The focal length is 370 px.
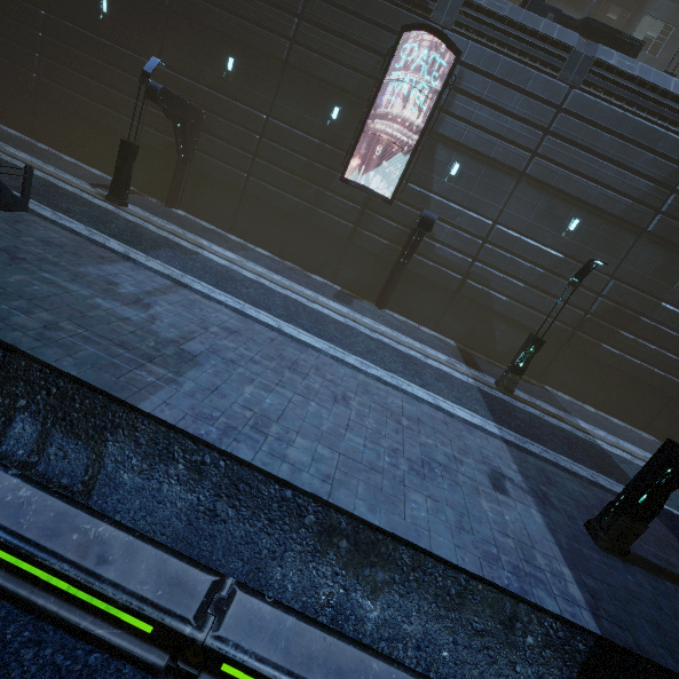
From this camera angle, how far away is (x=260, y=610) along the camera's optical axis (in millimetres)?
4001

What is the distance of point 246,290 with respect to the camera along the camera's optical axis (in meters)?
12.3

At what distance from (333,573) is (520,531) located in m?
3.72

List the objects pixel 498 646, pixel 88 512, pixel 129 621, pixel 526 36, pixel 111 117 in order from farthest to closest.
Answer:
pixel 111 117, pixel 526 36, pixel 498 646, pixel 88 512, pixel 129 621

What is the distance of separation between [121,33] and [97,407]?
21.1 meters

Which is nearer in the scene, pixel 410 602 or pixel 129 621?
pixel 129 621

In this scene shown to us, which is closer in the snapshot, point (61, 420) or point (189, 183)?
point (61, 420)

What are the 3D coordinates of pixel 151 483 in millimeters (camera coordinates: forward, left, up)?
(5164, 2642, -2026)

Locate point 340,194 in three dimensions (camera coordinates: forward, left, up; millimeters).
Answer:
(17926, -51, 7145)

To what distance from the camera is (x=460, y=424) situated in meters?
9.90

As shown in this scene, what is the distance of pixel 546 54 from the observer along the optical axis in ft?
51.1

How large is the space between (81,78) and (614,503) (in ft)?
88.2

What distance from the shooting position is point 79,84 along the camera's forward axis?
1829 centimetres

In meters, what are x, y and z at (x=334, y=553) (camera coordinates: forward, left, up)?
(5.23, 0.07, -3.04)

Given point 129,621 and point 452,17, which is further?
point 452,17

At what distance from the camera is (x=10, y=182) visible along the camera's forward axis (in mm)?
11884

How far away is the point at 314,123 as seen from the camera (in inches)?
684

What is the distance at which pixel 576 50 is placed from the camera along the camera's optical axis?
15200 millimetres

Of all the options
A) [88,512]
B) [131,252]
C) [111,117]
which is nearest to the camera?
[88,512]

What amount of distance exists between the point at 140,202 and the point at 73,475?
15900mm

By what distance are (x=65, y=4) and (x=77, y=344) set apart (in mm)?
21797

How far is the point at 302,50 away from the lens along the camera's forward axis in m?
16.4

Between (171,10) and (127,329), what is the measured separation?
18401 millimetres
